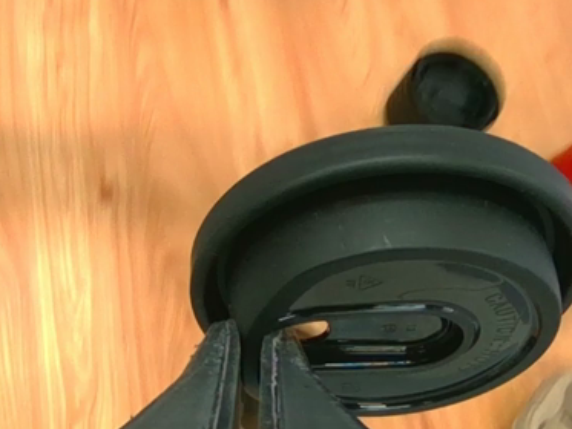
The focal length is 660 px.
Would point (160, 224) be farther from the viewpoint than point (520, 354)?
Yes.
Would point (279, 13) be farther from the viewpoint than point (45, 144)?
Yes.
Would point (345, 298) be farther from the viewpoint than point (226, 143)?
No.
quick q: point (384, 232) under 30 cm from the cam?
Yes.
